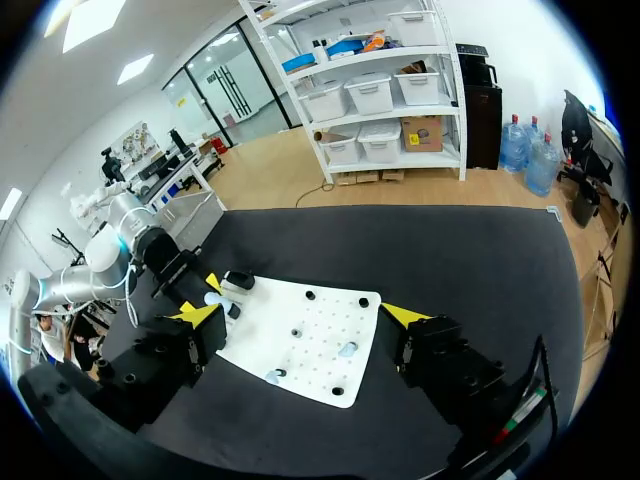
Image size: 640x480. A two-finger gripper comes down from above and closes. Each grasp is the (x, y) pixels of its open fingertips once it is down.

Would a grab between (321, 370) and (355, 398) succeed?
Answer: No

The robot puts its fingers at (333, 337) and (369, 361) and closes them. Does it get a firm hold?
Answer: Yes

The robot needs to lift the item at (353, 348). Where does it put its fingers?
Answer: [[340, 341], [359, 359]]

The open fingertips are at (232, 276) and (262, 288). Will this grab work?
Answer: Yes

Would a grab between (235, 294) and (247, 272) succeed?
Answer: Yes

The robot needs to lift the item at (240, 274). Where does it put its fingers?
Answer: [[236, 300], [251, 269]]

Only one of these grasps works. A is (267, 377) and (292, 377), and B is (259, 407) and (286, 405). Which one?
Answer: A

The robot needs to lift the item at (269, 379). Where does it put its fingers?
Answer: [[271, 387], [286, 364]]

